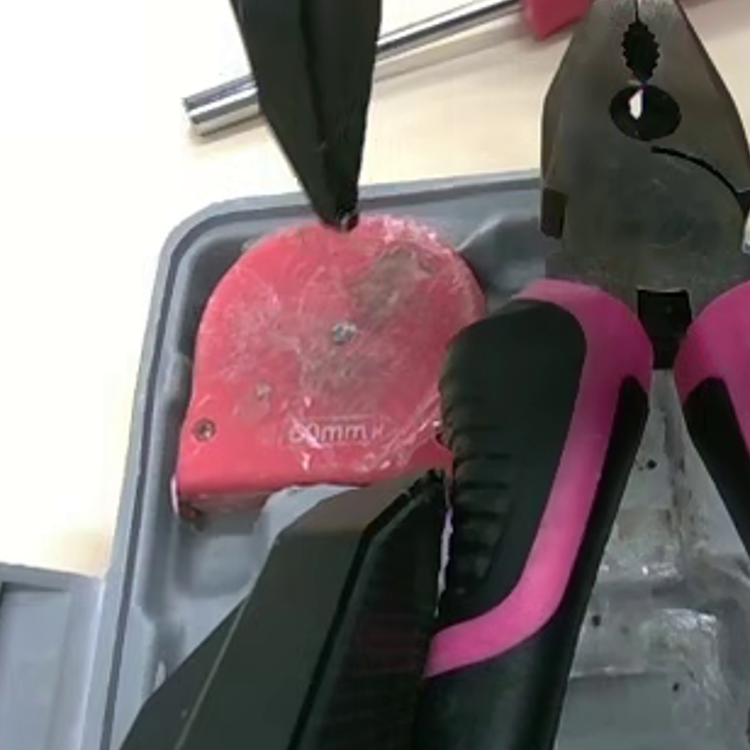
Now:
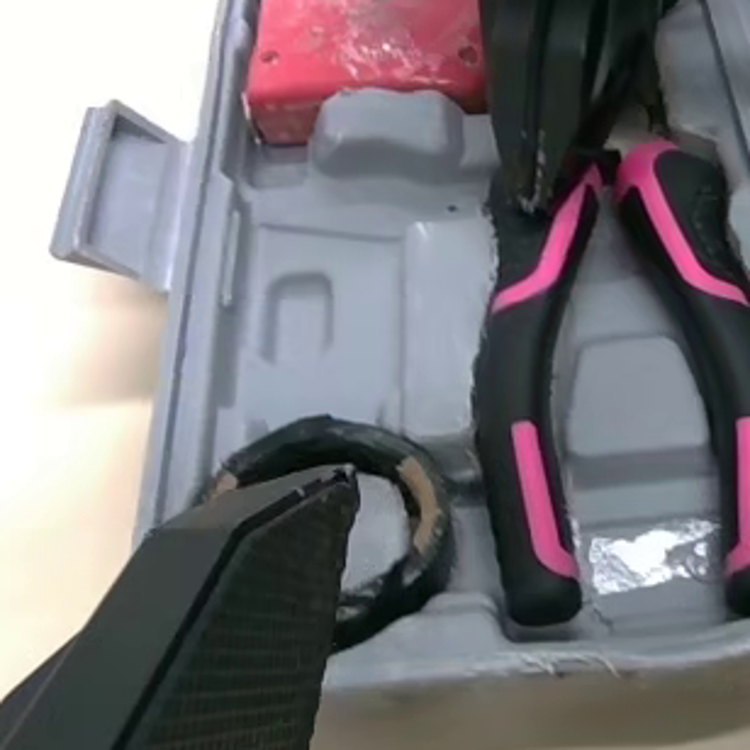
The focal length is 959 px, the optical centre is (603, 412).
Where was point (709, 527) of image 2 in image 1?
out of view
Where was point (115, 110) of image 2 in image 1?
[0, 576]
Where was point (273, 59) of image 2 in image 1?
[208, 433]
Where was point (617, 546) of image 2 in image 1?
out of view
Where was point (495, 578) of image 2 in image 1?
out of view
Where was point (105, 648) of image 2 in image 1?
on the gripper
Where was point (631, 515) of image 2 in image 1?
out of view
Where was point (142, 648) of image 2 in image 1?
on the gripper
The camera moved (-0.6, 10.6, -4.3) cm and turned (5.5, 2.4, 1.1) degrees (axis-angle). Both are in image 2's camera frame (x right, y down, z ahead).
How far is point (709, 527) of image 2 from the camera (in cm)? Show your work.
Match in image 1: out of view, so can't triangulate
Estimated depth ≈ 17.3 cm
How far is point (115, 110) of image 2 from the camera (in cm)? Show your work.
Match in image 1: (0, 576)
Lens distortion: small
Corrected for the turn = (0, 576) rotated by (-5.5, -2.4, -1.1) degrees = (-68, 691)
Disparity in y = 691 - 110 = 581 px
Pixels from centre = 691 - 412 = 279 px
Depth = (focal length · move down - pixels from centre · move ahead) / disparity = (959 · 10.6 - 279 · (-4.3)) / 581 = (10165.4 - (-1199.7)) / 581 = 11365.1 / 581 = 19.6 cm
